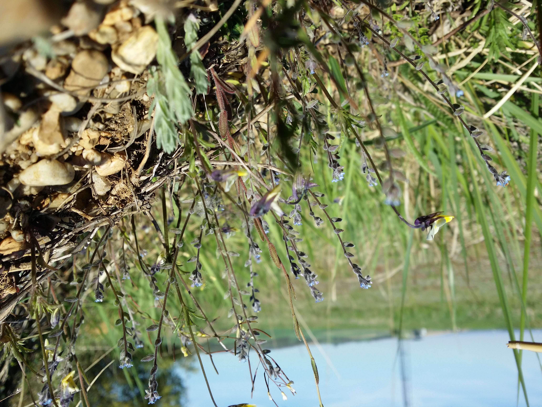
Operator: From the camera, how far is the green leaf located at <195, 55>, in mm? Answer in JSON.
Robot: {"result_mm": 120}
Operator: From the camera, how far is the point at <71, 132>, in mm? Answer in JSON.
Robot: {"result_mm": 122}
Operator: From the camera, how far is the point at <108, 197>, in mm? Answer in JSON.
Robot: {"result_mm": 151}
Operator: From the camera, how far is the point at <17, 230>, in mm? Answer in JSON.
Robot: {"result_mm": 131}
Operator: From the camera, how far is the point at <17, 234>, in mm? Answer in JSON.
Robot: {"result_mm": 131}
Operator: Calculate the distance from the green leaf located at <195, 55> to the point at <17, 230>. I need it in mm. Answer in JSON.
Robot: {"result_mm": 89}
